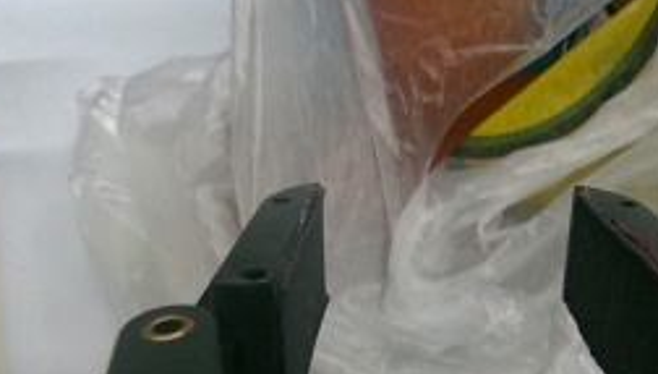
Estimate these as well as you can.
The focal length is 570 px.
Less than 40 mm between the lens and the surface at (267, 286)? no
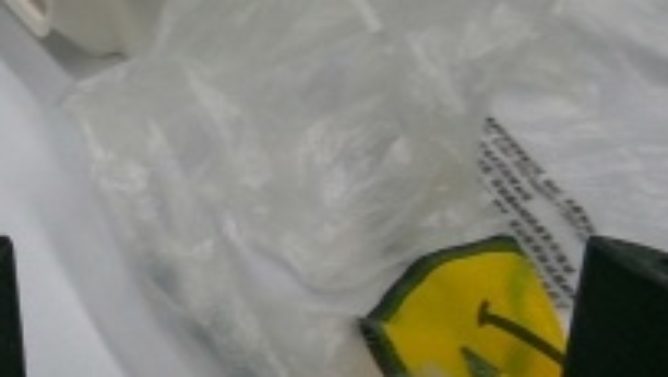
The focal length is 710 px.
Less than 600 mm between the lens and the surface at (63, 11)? yes
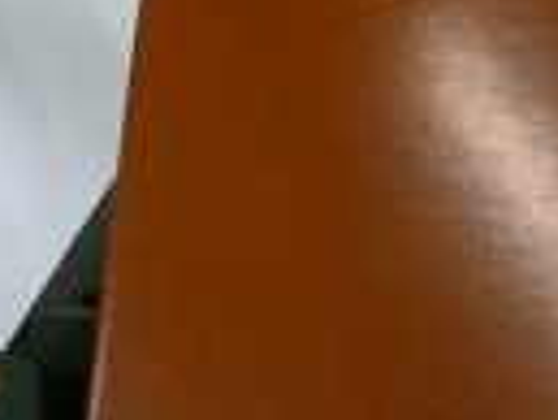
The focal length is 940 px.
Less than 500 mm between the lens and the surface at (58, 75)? yes
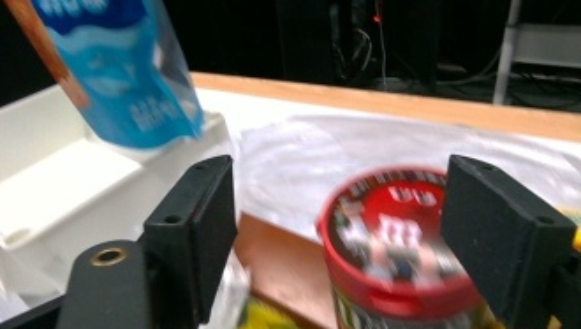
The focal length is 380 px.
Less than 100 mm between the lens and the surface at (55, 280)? no
